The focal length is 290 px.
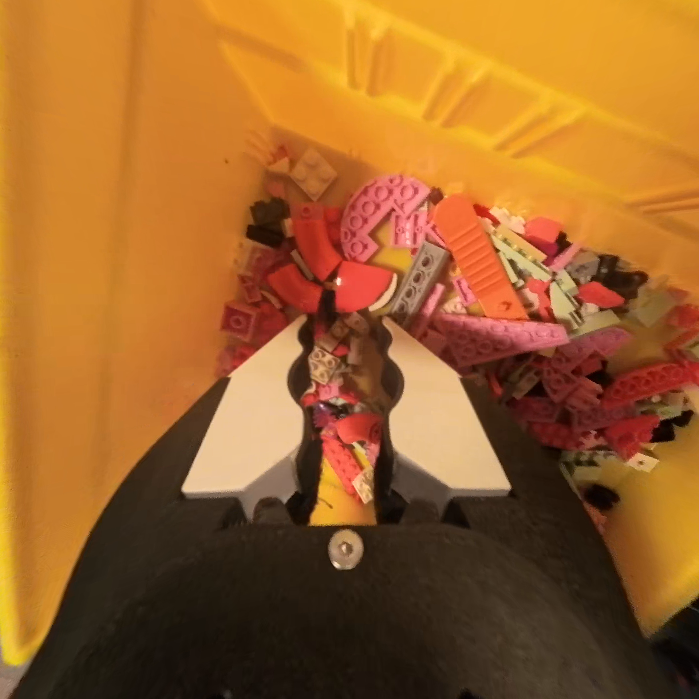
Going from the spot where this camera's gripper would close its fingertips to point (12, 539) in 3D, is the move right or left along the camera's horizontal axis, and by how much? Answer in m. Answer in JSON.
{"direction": "left", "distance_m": 0.090}

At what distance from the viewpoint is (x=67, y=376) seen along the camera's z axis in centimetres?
7.7

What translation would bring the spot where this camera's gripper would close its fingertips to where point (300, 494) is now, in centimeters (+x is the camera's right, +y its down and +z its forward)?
(-2.9, 10.2, 2.4)

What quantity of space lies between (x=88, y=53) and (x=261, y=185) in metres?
0.080

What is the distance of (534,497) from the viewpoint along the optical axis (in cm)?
6.2

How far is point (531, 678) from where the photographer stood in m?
0.038

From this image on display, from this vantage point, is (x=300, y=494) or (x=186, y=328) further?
(x=300, y=494)

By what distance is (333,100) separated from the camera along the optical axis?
0.094 m

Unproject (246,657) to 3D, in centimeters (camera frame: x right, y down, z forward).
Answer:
(-1.4, 4.1, 3.9)

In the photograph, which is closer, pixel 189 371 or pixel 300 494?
pixel 189 371

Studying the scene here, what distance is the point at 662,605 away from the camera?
0.508ft

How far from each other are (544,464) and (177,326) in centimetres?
12.8

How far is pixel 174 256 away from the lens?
3.92 inches

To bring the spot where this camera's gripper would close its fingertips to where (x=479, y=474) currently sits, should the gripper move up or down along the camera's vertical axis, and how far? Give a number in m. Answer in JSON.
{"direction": "down", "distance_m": 0.043}

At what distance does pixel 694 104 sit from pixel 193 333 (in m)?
0.155

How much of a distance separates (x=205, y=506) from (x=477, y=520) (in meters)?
0.055

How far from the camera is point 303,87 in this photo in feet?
0.305

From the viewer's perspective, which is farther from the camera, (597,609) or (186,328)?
(186,328)

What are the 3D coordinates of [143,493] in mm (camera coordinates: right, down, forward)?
(-44, 30, 62)

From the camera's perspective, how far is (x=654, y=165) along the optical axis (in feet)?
0.236

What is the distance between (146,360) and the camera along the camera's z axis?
105 millimetres

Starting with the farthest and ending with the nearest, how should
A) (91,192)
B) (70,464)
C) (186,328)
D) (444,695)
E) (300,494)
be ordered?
(300,494) → (186,328) → (70,464) → (91,192) → (444,695)

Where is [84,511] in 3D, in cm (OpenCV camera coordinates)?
(-9.1, 5.5, 10.0)

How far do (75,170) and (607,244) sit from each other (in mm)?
177

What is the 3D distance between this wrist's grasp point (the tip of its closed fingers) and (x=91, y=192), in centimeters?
10.6

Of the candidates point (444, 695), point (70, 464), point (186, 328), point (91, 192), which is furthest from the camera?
point (186, 328)

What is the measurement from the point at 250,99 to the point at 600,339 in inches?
7.41
